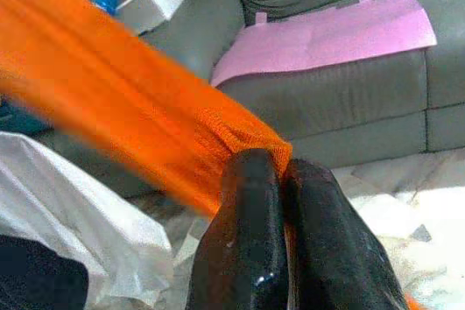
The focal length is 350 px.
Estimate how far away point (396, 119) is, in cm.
90.8
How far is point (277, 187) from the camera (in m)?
0.076
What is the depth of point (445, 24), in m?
0.781
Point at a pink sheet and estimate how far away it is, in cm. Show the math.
Location: (338, 31)
Endpoints: (227, 51), (424, 12)
Size in the image = √((424 − 227)² + (51 − 12)²) = 201 px
Physical size ≈ 50.2 cm
Depth = focal length × physical size / size in the image = 350 × 50.2 / 201 = 87.4 cm
